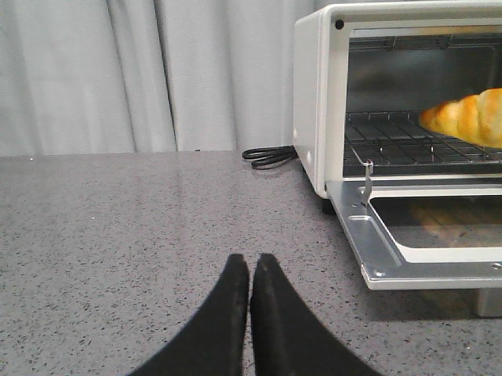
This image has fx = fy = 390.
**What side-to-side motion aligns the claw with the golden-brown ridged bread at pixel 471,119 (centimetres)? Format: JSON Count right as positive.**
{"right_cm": 20.6}

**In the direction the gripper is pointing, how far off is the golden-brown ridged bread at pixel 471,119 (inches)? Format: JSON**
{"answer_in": 9.9}

